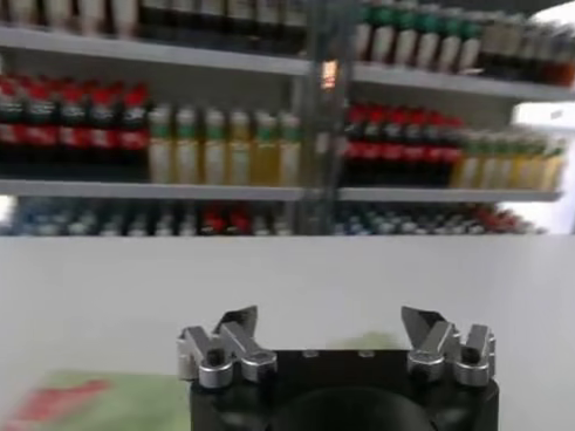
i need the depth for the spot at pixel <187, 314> 431 millimetres
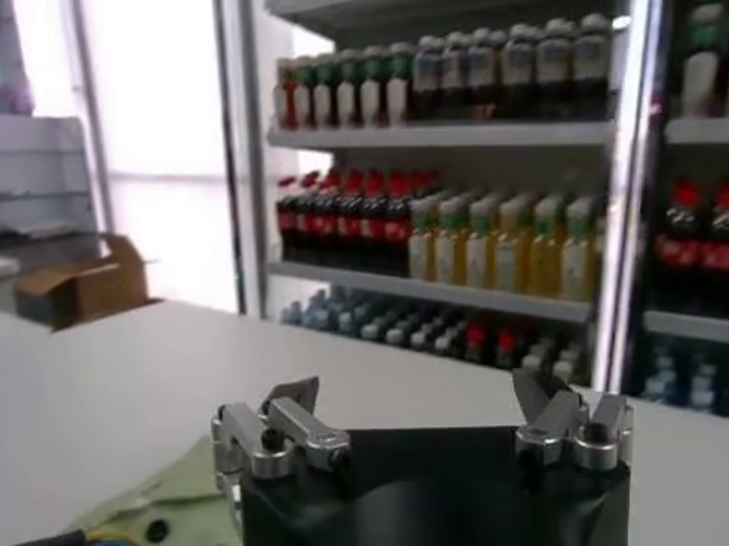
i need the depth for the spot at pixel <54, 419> 426 millimetres
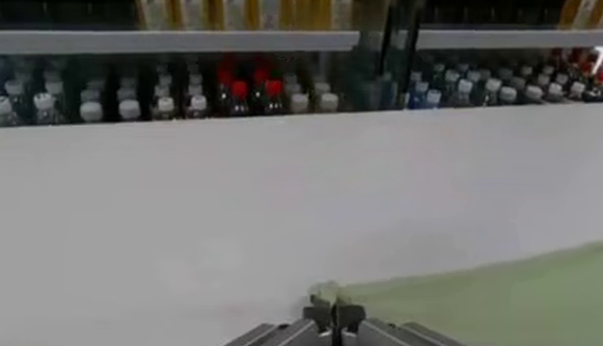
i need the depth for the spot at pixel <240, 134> 377 millimetres
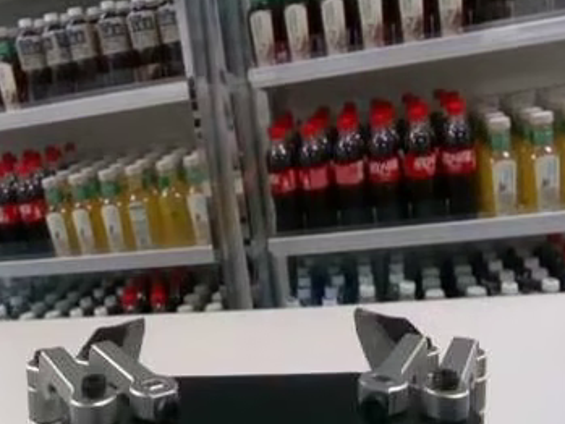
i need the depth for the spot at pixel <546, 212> 1062 millimetres
